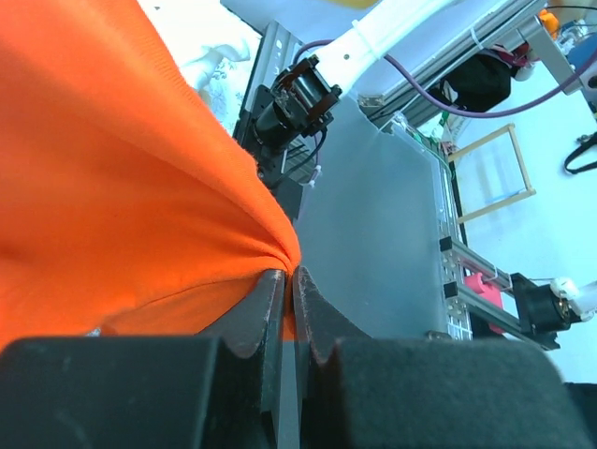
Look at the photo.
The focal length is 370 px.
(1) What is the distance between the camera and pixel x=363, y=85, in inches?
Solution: Somewhere near 31.9 in.
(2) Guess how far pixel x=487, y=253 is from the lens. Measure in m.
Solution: 2.374 m from the camera.
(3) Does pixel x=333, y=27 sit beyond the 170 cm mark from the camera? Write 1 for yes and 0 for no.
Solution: 0
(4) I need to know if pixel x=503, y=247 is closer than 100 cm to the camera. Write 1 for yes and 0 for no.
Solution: 0
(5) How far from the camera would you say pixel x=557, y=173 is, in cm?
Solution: 220.4 cm, roughly.
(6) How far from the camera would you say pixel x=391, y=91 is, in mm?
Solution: Somewhere near 809 mm.
